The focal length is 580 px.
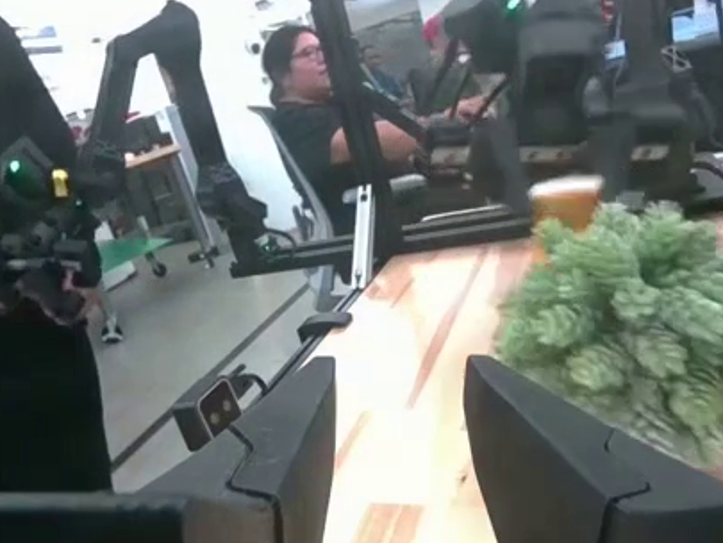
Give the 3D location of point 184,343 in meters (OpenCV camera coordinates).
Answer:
(-0.968, 0.396, 3.143)

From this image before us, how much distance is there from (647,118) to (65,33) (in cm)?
451.3

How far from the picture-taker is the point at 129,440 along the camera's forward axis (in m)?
2.276

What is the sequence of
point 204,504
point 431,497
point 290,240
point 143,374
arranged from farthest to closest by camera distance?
point 143,374 → point 290,240 → point 431,497 → point 204,504

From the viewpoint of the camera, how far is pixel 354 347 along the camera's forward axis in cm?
58.9

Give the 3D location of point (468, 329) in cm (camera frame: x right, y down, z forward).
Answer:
(10.2, 5.6, 55.8)

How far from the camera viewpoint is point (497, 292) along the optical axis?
62.3cm

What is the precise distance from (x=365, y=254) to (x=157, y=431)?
1.841 meters

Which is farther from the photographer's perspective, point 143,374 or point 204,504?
point 143,374

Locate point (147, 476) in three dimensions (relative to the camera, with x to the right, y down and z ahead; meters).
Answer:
(-0.751, 0.716, 1.996)

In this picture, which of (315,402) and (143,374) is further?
(143,374)

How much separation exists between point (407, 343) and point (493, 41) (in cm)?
27.9

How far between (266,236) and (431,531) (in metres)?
0.673

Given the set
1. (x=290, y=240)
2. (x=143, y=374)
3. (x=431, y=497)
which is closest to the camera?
(x=431, y=497)

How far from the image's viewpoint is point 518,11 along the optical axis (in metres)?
0.449

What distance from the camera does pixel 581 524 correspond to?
0.210 ft

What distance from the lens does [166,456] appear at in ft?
6.858

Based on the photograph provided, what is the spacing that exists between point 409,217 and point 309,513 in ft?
2.570

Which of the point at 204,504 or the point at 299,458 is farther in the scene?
the point at 299,458

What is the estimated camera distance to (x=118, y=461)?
7.010ft

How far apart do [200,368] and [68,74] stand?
8.642ft

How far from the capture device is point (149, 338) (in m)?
3.352

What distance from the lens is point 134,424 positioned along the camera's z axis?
239.6cm
